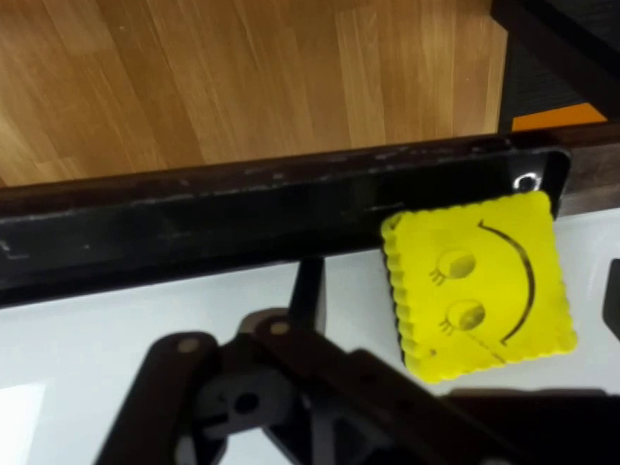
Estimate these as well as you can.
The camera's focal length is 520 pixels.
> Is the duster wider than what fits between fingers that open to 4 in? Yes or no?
no
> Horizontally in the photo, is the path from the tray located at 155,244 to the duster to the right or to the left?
right
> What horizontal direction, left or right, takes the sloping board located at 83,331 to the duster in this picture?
right
